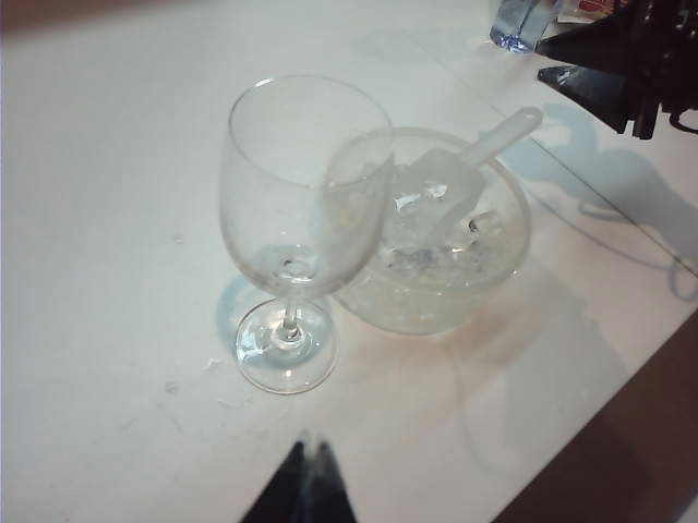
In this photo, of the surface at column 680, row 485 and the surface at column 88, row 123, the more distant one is the surface at column 88, row 123.
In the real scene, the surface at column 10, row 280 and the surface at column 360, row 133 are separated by 29 centimetres, point to point.
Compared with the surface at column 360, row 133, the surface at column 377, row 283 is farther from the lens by 12 centimetres.
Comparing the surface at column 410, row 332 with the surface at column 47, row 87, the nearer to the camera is the surface at column 410, row 332.
